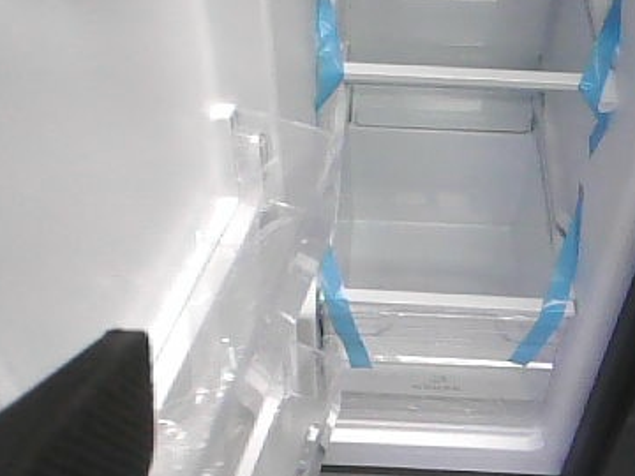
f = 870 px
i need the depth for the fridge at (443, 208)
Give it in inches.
about 52.8 in
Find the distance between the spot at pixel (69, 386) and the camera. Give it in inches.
about 4.1 in
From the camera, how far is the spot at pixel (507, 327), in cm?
about 99.8 cm
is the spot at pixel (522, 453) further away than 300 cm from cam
no
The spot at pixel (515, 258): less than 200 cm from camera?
yes
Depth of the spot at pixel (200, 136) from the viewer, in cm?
about 60.0 cm
